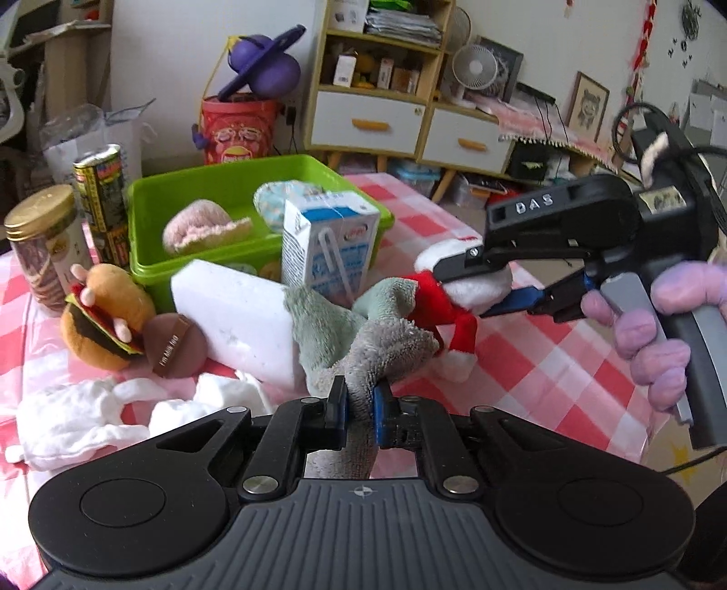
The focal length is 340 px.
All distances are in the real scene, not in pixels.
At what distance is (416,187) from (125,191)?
112.5cm

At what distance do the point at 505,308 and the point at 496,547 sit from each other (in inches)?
8.67

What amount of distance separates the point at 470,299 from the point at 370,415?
12.7 cm

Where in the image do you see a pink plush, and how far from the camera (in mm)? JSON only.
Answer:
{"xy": [200, 225], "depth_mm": 285}

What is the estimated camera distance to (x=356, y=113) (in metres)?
0.96

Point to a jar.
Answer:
(43, 245)

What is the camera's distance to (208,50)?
34.59 inches

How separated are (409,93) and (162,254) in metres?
1.05

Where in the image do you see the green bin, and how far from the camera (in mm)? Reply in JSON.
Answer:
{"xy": [182, 195], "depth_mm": 371}

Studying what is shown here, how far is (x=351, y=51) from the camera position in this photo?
0.83 metres

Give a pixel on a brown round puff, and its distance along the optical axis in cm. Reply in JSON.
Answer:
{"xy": [175, 347], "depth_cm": 22.1}

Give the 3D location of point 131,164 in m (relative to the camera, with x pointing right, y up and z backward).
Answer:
(-0.765, 0.471, -0.864)

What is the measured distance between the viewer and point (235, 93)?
34.66 inches

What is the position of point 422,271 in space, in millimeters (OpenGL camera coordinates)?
(43, 25, -242)

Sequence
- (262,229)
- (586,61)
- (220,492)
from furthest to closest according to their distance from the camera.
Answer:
(586,61)
(262,229)
(220,492)

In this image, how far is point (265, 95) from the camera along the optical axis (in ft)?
2.96

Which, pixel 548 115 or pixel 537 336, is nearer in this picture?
pixel 537 336

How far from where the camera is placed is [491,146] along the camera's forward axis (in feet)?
3.70

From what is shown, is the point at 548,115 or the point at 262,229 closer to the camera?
the point at 262,229

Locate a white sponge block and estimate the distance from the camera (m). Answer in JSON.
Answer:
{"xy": [236, 318], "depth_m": 0.206}

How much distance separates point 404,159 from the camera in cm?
119.8

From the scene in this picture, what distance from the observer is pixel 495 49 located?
41.39 inches

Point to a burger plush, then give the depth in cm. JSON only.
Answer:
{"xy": [102, 313], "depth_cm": 18.8}
